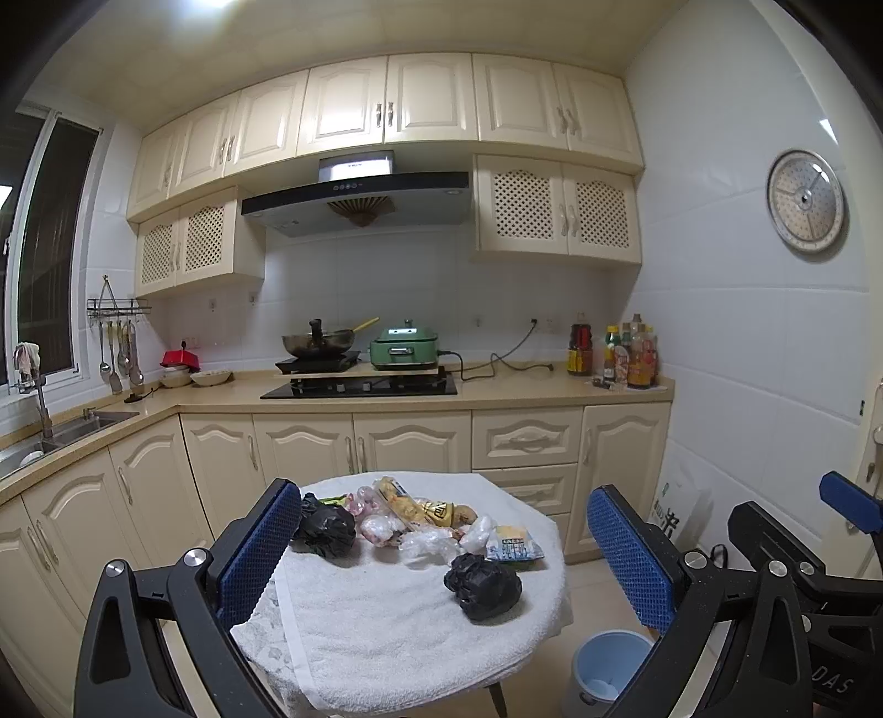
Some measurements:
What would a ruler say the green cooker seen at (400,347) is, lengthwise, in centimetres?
24.3

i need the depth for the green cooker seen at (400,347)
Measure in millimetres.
1214

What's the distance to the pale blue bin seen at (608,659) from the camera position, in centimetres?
69.3

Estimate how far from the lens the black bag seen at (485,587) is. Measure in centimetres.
37.8

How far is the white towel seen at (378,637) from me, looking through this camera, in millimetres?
333

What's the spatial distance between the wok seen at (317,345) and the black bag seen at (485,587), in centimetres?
110.4

